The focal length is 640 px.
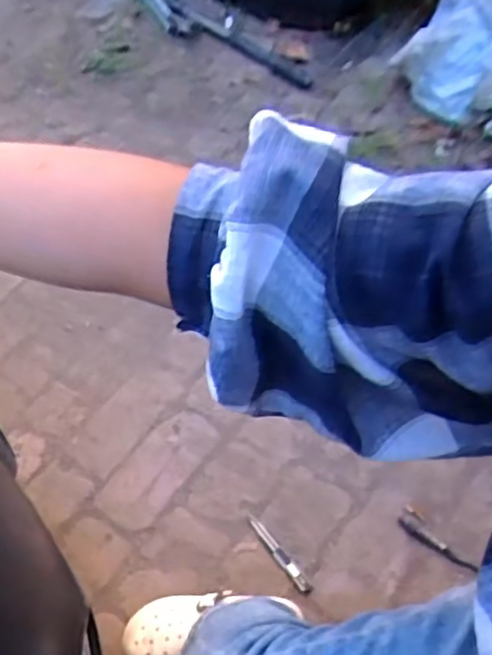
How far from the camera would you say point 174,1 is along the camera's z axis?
1.95 metres

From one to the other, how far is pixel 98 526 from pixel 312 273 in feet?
2.70

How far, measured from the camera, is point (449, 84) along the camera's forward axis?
56.74 inches

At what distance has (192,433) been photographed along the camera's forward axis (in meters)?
1.09

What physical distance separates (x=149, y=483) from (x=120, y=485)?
0.05 m

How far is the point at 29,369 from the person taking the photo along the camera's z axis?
1.19m

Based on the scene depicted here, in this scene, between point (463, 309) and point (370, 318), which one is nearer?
point (463, 309)

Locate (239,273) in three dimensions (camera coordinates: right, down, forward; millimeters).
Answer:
(-3, -25, 314)

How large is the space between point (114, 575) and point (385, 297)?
2.635 ft

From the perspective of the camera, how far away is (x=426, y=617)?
499mm

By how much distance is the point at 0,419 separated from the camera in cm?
119.0

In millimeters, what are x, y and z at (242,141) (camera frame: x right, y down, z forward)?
(-9, -439, 1590)

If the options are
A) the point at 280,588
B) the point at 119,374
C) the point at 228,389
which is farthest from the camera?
the point at 119,374

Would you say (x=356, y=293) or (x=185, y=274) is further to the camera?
(x=185, y=274)

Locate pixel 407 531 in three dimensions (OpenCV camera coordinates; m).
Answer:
(0.250, 0.315, 0.955)

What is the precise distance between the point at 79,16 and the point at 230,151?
0.71m

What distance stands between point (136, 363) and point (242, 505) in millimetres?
339

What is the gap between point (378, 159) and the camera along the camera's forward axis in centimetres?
147.7

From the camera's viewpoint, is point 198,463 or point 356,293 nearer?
point 356,293

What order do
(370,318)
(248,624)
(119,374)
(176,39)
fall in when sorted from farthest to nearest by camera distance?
(176,39) > (119,374) > (248,624) > (370,318)

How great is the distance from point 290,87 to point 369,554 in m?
1.17

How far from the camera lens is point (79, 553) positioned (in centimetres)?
98.3

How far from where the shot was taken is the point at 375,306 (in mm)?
314
